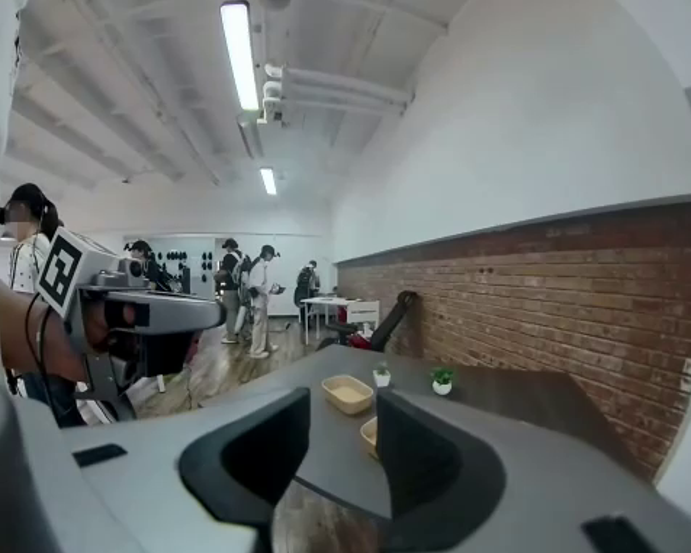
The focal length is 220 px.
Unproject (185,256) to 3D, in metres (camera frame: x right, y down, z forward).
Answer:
(-3.747, -0.495, 4.446)

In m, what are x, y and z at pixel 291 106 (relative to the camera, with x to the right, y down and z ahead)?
(-0.624, -1.967, 2.136)

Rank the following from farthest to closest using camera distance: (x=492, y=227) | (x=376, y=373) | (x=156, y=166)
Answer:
(x=156, y=166)
(x=492, y=227)
(x=376, y=373)

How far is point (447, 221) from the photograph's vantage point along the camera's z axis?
4.511 ft

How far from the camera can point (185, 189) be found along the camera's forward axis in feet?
14.296

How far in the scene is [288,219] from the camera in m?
5.059

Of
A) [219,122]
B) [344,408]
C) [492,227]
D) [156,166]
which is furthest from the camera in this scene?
[156,166]

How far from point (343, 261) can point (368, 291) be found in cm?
126.7

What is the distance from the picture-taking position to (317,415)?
565 millimetres

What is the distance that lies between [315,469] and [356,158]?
12.896ft

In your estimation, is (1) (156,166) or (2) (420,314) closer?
(2) (420,314)

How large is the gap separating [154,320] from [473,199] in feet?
4.669

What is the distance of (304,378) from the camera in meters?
0.802

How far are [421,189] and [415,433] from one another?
1.866 meters

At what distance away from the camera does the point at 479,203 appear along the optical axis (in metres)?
1.092

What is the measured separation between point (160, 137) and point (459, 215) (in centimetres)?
449.1

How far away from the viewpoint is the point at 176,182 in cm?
426.6

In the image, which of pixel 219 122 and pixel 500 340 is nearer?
pixel 500 340

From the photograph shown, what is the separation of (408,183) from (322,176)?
9.096ft

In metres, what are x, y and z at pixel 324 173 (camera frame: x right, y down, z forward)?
(-0.410, -2.023, 4.065)

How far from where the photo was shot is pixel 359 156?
3.317 metres

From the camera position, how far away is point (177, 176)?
410.6 centimetres

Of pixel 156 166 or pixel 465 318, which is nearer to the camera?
pixel 465 318
